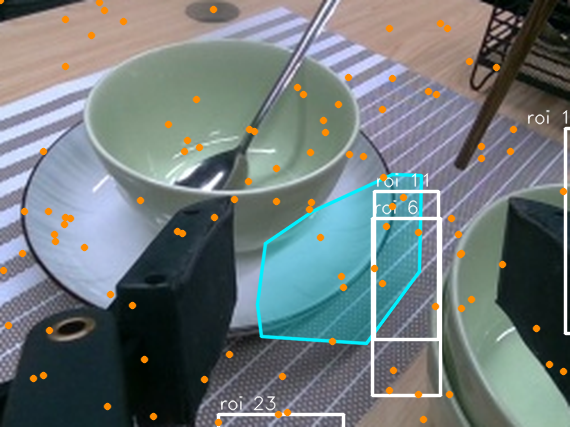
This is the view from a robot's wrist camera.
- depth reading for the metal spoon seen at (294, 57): 0.258 metres
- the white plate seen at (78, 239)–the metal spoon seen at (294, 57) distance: 0.141 metres
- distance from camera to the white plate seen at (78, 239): 0.246 metres
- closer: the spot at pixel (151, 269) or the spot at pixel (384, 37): the spot at pixel (151, 269)
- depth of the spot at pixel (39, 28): 0.416 metres
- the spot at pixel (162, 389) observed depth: 0.075 metres
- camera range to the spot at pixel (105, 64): 0.382 metres
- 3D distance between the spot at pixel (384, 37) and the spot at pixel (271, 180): 0.237 metres
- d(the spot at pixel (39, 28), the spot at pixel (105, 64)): 0.083 metres
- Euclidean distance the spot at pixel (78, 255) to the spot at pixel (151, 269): 0.178 metres
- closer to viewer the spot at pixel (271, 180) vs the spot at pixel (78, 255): the spot at pixel (78, 255)
